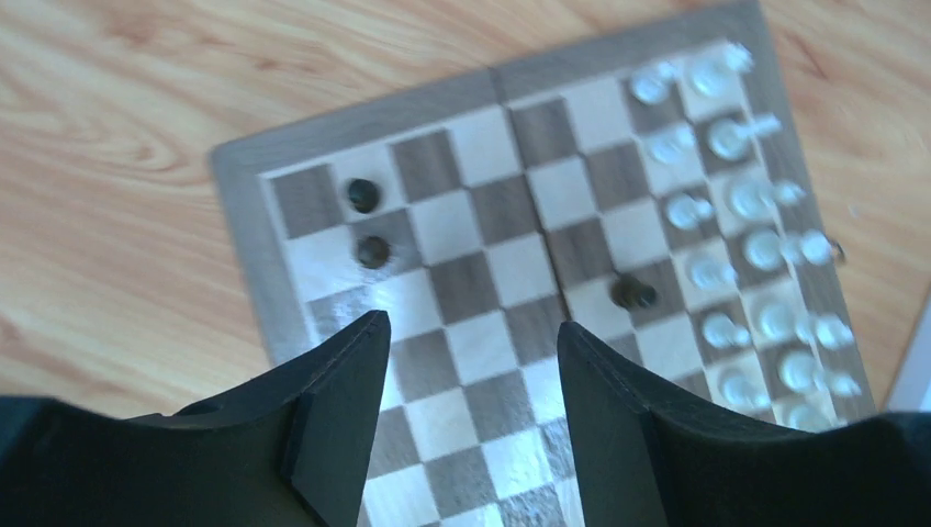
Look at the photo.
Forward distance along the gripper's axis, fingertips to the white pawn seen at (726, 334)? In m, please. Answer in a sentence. The along-axis distance from the fingertips to the white pawn seen at (726, 334) works out to 0.046 m.
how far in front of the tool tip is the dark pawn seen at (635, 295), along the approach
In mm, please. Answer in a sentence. Only counting the approach direction, the dark pawn seen at (635, 295) is forward of the fingertip plane by 48 mm.
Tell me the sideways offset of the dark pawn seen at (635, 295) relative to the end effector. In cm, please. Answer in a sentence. Measured left/right from the fingertips, the dark pawn seen at (635, 295) sits 7.3 cm to the right.
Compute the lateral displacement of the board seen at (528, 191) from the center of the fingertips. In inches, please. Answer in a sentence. Relative to the jaws, the side-to-side position of the board seen at (528, 191) is 1.0 in to the right.
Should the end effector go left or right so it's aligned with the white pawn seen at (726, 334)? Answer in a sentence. The side of the gripper that the white pawn seen at (726, 334) is on is the right.
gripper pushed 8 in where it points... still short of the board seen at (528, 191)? Nope
